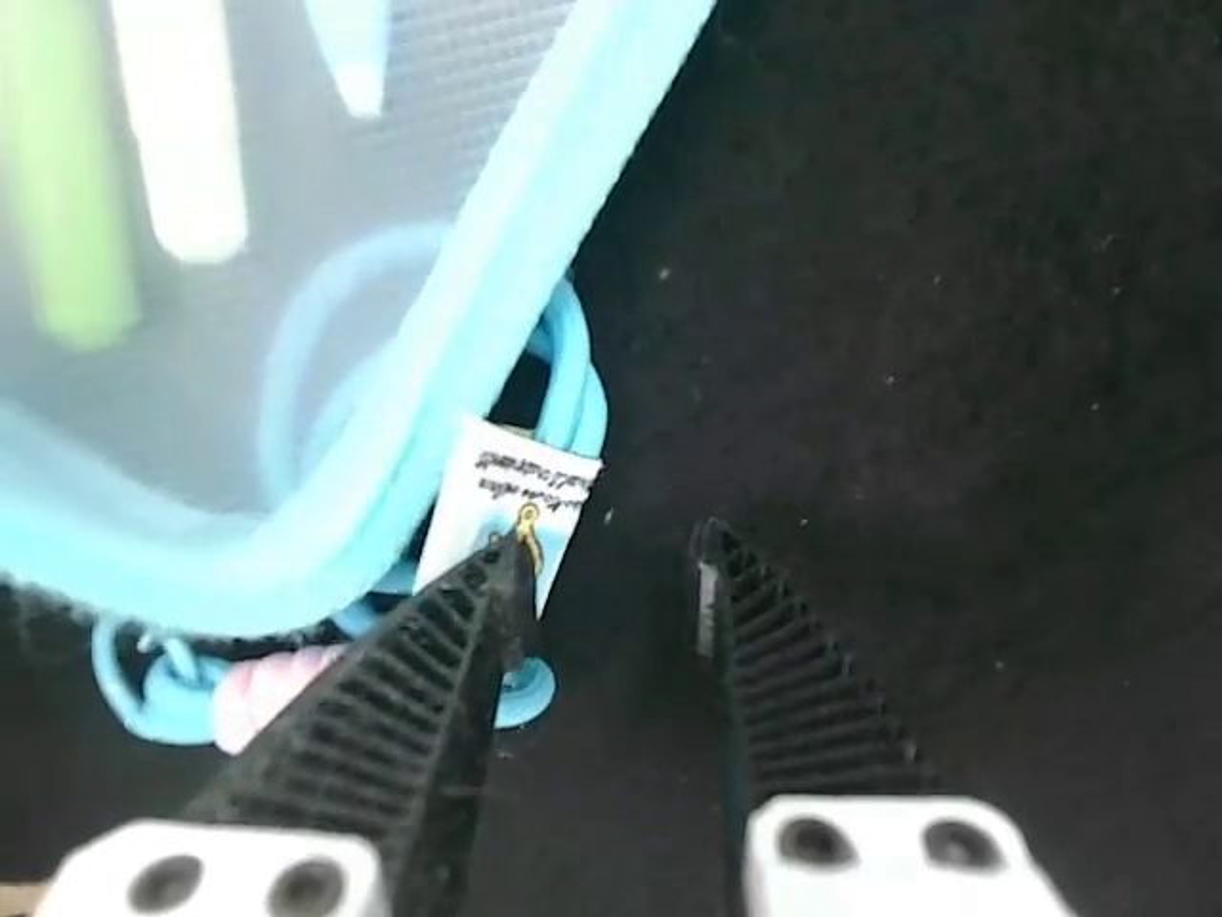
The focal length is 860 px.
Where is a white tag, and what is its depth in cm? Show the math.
Position in the image: (506, 482)
Edge pixels: (437, 499), (567, 543)
Size in the image = √((567 − 437)² + (543 − 499)²) = 137 px
True size ≈ 2.1 cm
Depth = focal length × true size ÷ size in the image = 860 × 2.1 ÷ 137 = 13.2 cm
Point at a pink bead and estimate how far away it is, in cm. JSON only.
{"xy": [256, 688], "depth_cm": 13.3}
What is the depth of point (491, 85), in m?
0.12
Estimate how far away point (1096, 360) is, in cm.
13.4
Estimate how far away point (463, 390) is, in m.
0.12
